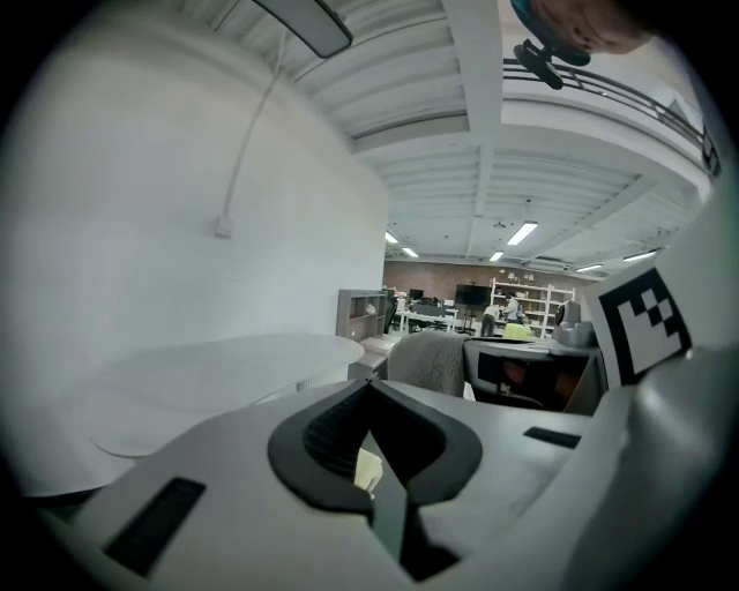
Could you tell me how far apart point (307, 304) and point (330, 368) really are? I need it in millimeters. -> 679
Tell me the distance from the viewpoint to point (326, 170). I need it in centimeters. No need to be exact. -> 122
